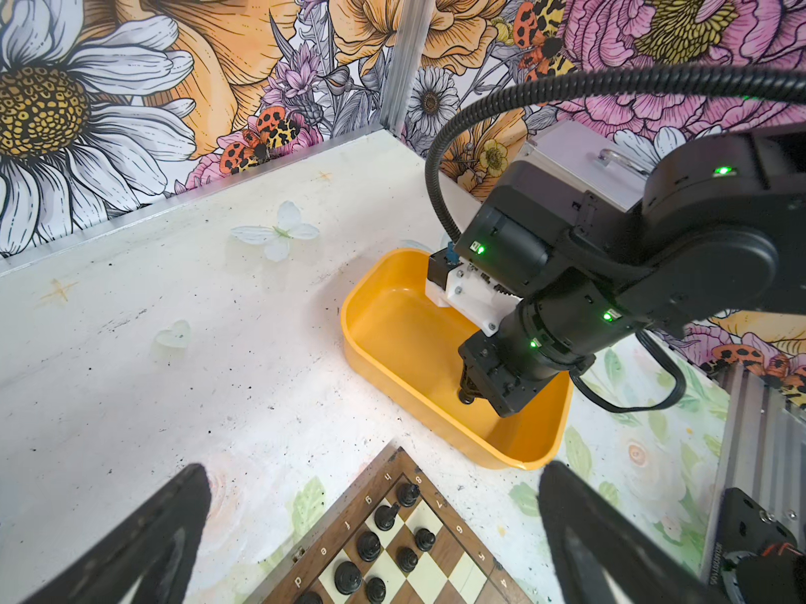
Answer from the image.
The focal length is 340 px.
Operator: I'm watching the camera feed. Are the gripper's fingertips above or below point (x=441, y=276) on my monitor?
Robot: Below
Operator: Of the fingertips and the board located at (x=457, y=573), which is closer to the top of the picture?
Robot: The fingertips
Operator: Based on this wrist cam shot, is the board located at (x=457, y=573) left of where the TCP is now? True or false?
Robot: False
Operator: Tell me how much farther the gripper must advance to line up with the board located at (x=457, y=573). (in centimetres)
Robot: Roughly 9.5 centimetres
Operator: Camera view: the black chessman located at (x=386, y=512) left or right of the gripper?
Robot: Right
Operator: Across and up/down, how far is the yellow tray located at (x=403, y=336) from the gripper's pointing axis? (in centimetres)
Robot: 3.8 centimetres right, 15.0 centimetres down
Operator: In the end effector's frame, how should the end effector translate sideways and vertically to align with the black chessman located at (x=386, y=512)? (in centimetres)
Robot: 1.1 centimetres right, 20.1 centimetres down
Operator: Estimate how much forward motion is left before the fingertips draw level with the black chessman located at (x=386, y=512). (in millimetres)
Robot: Roughly 118 millimetres
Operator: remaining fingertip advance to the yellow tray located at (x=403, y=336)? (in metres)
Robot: Roughly 0.294 metres
